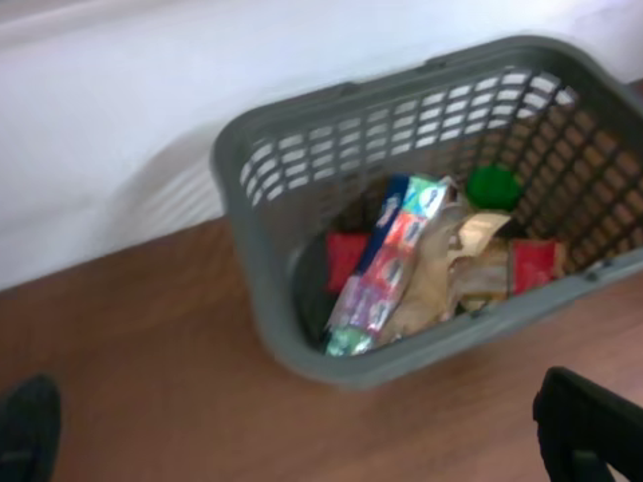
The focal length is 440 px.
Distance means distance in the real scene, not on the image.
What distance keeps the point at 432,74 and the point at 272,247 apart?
30.7 centimetres

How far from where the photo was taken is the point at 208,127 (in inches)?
23.22

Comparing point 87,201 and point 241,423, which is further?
point 87,201

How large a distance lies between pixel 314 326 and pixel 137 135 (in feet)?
1.134

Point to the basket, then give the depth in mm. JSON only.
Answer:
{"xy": [344, 91], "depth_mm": 483}

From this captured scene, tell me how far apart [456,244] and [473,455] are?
10.27 inches

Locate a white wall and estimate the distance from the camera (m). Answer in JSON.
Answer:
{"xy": [51, 149], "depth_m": 0.530}

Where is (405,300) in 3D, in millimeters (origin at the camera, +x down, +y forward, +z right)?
(74, 541, 104)

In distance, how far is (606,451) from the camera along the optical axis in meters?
0.076

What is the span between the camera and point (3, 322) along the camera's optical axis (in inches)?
25.96

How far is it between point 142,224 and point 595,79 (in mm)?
641

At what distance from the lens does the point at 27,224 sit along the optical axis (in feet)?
1.991

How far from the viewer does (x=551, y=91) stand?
533 mm

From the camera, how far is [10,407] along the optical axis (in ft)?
0.257

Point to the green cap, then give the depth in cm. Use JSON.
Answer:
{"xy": [492, 185], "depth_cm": 62.1}

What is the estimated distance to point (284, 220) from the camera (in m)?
0.612

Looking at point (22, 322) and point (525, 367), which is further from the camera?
point (22, 322)

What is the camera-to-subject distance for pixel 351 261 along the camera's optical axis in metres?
0.628

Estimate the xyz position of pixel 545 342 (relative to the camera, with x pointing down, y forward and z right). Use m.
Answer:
(0.140, 0.598, 0.310)

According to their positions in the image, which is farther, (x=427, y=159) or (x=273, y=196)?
(x=427, y=159)
